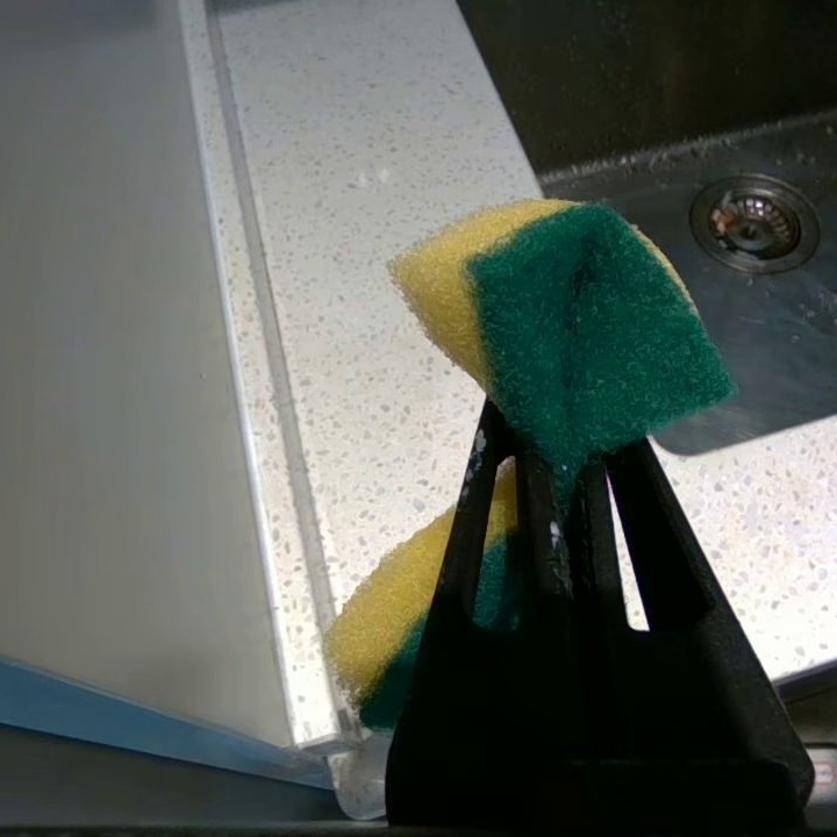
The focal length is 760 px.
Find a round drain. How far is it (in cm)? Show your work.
Pixel: (757, 230)
Opposite edges: (692, 223), (817, 223)
Apparent size = 817 - 692 = 125 px
Physical size ≈ 11.3 cm
Depth = focal length · physical size / apparent size = 760 · 11.3 / 125 = 68.7 cm
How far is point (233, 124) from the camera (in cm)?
41.2
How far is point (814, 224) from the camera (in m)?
0.676
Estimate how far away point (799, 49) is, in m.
0.665
